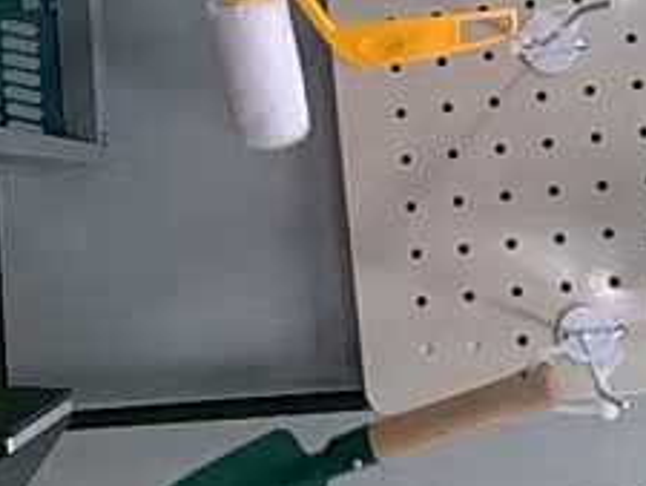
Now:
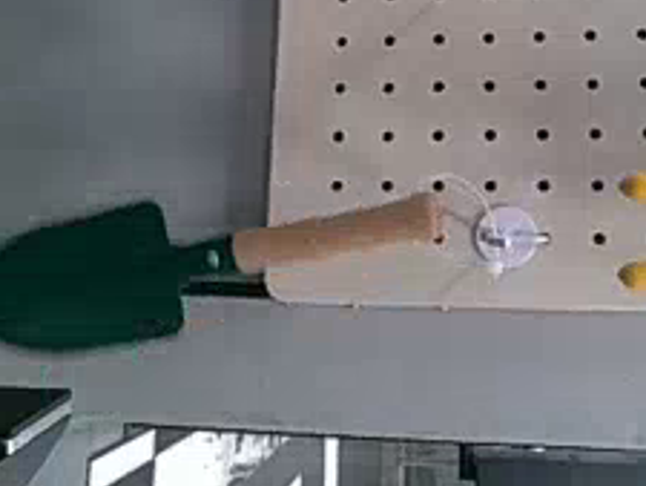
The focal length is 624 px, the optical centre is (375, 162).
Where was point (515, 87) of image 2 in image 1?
[578, 190]
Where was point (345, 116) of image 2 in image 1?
[420, 233]
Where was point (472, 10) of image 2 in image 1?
[528, 116]
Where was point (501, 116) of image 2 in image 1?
[568, 219]
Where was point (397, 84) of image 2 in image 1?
[466, 197]
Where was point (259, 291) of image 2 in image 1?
[360, 404]
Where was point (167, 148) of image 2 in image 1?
[243, 267]
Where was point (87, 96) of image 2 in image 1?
[153, 222]
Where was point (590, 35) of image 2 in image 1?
[644, 132]
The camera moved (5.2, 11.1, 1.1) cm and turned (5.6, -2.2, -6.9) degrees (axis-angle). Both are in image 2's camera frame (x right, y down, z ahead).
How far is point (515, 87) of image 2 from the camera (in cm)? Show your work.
Match in image 1: (578, 190)
Lens distortion: small
Without the rotation = (578, 190) rotated by (-5.6, 2.2, 6.9) degrees = (599, 279)
Disparity in y = 279 - 87 = 192 px
Pixels from centre = 279 - 162 = 117 px
Depth = (focal length · move down - pixels from centre · move ahead) / disparity = (624 · 11.1 - 117 · 1.1) / 192 = (6926.4 - 128.7) / 192 = 6797.7 / 192 = 35.4 cm
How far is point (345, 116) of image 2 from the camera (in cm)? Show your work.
Match in image 1: (420, 233)
Lens distortion: small
Without the rotation = (420, 233) rotated by (-5.6, 2.2, 6.9) degrees = (432, 302)
Disparity in y = 302 - 116 = 186 px
Pixels from centre = 302 - 162 = 140 px
Depth = (focal length · move down - pixels from centre · move ahead) / disparity = (624 · 11.1 - 140 · 1.1) / 186 = (6926.4 - 154) / 186 = 6772.4 / 186 = 36.4 cm
